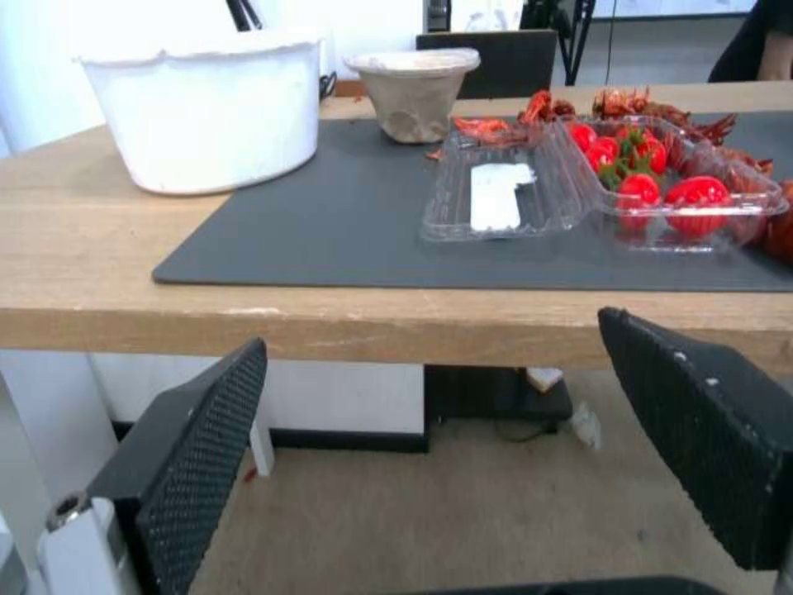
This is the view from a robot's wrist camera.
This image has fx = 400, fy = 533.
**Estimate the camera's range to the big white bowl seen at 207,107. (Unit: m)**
0.325 m

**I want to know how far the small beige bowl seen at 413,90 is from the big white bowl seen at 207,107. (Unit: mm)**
189 mm

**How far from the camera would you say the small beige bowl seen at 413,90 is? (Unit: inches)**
15.7 in

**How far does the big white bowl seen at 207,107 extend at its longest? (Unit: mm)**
187 mm

